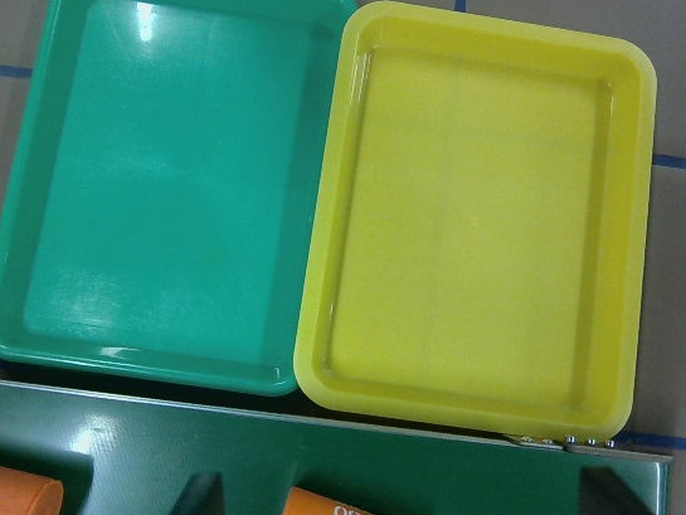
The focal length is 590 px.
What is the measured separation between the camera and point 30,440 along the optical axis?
39.0 centimetres

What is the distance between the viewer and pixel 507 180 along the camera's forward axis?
0.492m

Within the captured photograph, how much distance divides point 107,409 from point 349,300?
0.634 ft

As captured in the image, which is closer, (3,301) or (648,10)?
(3,301)

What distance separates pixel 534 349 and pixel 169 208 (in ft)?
1.044

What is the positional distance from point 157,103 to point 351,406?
0.962 feet

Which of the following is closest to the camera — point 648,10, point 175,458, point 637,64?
point 175,458

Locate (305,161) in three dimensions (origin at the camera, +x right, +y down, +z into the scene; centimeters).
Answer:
(-3.1, -7.9, 49.0)

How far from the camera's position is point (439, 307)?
1.556 feet

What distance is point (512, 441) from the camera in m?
0.402

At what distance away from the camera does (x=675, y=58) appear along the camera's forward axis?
0.515 meters

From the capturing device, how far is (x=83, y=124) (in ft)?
1.599

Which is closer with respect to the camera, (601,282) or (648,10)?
(601,282)

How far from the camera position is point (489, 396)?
46.5cm

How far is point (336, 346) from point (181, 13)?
0.311 m

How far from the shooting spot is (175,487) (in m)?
0.389

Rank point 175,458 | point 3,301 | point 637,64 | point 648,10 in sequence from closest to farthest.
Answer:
1. point 175,458
2. point 3,301
3. point 637,64
4. point 648,10

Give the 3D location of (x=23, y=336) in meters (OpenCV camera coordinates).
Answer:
(-0.247, 0.061, 0.455)

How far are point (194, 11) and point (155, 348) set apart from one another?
28.4 cm

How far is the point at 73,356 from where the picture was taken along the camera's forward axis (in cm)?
44.0

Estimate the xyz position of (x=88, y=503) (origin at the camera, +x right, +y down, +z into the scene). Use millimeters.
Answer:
(-168, 162, 385)

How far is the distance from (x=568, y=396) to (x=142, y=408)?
12.78 inches

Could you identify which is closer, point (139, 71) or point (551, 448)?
point (551, 448)
